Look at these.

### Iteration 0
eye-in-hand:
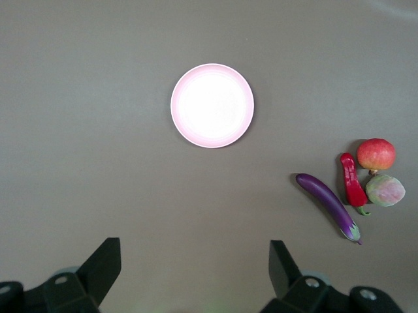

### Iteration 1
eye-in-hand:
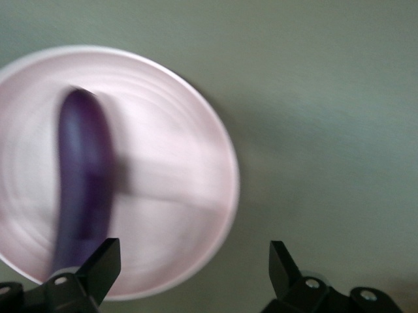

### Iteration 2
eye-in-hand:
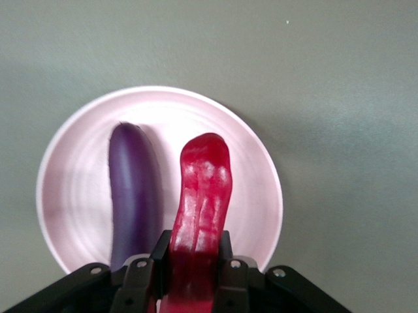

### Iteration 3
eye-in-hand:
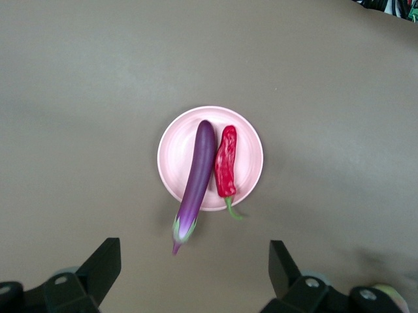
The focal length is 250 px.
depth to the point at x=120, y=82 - 485 mm
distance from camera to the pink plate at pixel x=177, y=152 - 496 mm
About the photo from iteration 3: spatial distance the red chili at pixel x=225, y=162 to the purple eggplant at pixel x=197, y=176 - 58 mm
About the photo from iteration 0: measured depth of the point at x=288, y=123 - 628 mm
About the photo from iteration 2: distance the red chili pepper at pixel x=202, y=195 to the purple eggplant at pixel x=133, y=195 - 74 mm
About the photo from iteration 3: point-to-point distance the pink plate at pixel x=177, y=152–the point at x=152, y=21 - 249 mm
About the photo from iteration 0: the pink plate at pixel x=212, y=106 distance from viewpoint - 620 mm
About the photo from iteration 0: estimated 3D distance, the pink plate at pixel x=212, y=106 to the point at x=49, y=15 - 458 mm
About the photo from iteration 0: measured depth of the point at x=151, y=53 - 618 mm
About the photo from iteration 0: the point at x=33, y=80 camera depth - 635 mm
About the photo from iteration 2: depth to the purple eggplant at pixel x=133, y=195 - 179 mm
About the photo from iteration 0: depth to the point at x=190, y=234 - 671 mm
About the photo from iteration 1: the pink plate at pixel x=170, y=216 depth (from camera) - 216 mm
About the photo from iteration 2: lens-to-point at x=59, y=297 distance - 93 mm
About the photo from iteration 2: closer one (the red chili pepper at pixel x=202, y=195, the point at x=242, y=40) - the red chili pepper at pixel x=202, y=195
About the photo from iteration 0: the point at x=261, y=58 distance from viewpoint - 611 mm
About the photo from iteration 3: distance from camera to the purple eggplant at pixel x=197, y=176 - 454 mm
